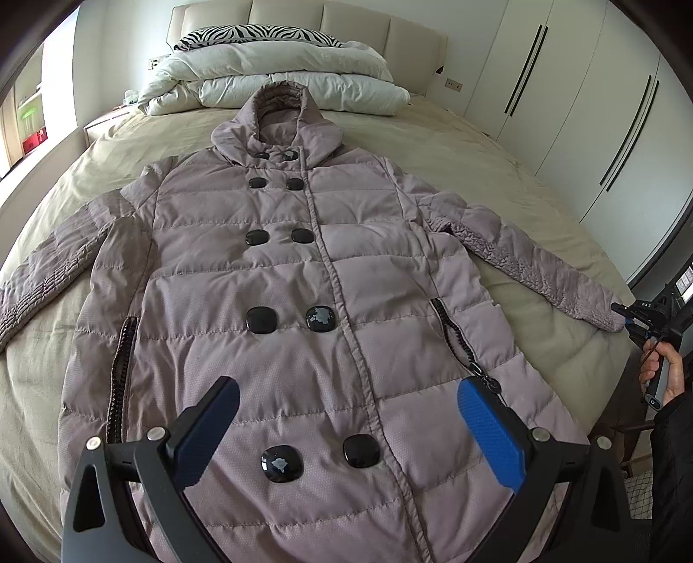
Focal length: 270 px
Q: Report the point-to-point distance between the folded white duvet @ (339,92) and point (262,172). Report lengths in cm. Number only.
A: 60.8
Q: What's the camera's distance to the bed @ (541,354)? Report lengths in cm. Number only.
A: 27.6
Q: What's the distance from my viewpoint to the folded white duvet @ (339,92)? Report lengths in cm. Number only.
A: 68.9
Q: Tell me the distance from the viewpoint to point (361,101). Report lengths in cm. Number only.
A: 72.6
Q: Estimate the distance between the camera and point (461,254). Report lengths in cm. Number only.
A: 32.0
Q: How much farther into the scene does point (262,172) lie than the mauve quilted hooded coat @ (302,282)? Report lengths in cm. Number only.
A: 11.3
Q: i need the depth for point (166,167)
Report lengths in cm. Number only.
A: 31.7
